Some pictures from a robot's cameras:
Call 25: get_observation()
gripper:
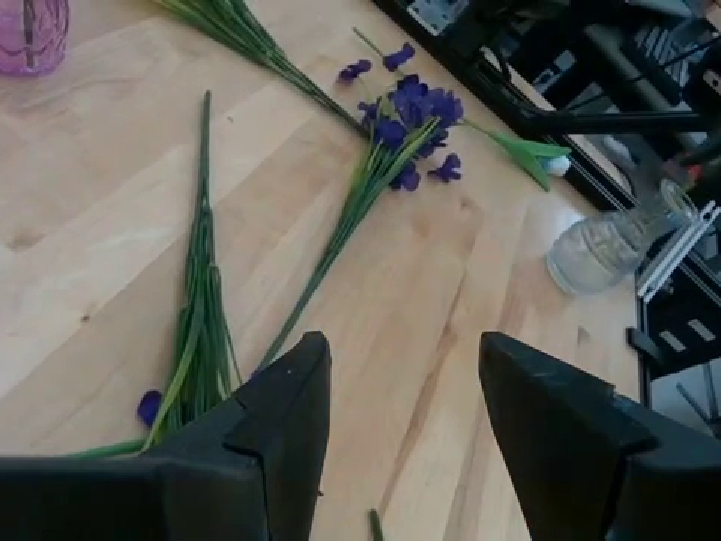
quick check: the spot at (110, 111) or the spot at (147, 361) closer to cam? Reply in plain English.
the spot at (147, 361)

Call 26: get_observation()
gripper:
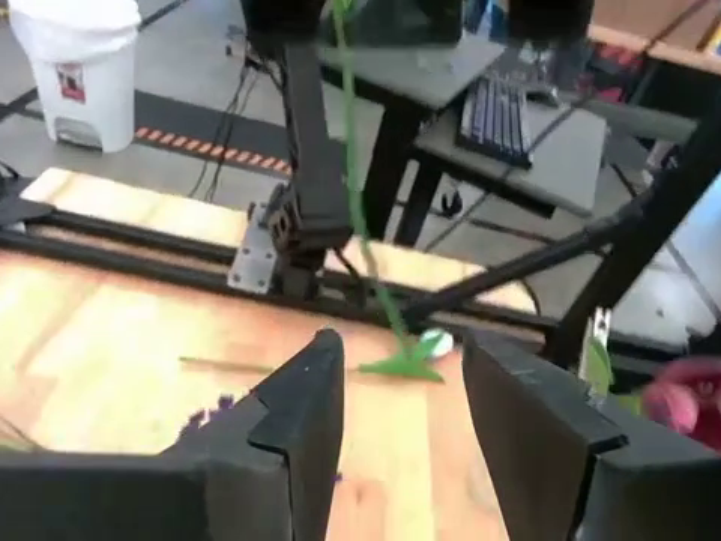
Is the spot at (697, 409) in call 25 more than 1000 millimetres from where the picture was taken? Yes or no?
Yes

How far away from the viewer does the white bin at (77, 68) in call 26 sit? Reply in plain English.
About 1959 millimetres.

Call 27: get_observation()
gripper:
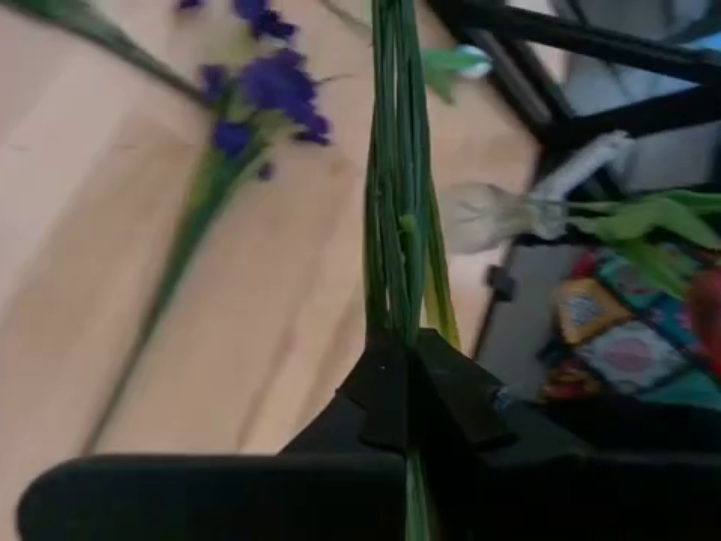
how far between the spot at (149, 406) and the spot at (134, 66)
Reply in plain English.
I get 240 millimetres.

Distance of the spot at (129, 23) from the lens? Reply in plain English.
Roughly 338 millimetres from the viewpoint.

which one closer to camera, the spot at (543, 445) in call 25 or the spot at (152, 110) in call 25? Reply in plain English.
Closer: the spot at (543, 445) in call 25

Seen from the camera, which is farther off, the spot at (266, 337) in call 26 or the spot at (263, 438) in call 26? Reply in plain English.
My answer is the spot at (266, 337) in call 26.

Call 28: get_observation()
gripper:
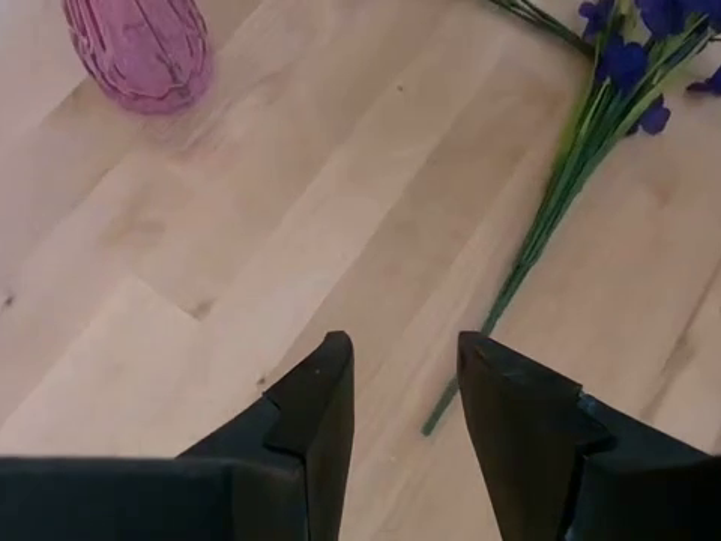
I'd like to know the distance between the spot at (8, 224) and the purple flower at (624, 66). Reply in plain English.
Around 353 millimetres, point to point.

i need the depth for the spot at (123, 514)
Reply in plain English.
Maybe 36 millimetres.

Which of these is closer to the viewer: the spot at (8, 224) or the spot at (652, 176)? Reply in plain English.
The spot at (8, 224) sits closer.

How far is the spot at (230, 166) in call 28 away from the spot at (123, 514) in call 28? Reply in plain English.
Straight line: 261 millimetres.

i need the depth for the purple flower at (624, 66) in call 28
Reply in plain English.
Approximately 279 millimetres.

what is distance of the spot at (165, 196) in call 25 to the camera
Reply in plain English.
Somewhere near 304 millimetres.

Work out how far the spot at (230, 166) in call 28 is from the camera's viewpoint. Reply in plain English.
279 millimetres or so.

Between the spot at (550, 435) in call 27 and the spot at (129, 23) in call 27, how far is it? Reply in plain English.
Approximately 384 millimetres.

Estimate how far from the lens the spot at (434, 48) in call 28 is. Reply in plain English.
About 310 millimetres.

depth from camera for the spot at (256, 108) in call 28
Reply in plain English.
Maybe 288 millimetres.

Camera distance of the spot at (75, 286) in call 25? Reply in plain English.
I'd estimate 247 millimetres.

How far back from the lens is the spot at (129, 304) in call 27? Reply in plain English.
Maybe 338 millimetres.

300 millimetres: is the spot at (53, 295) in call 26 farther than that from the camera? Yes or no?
Yes

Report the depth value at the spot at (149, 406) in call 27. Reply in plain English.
346 millimetres, roughly.

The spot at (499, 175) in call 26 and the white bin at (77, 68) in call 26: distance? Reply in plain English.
1869 millimetres or so.

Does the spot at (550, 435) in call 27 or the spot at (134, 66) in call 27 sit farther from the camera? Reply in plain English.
Probably the spot at (134, 66) in call 27.

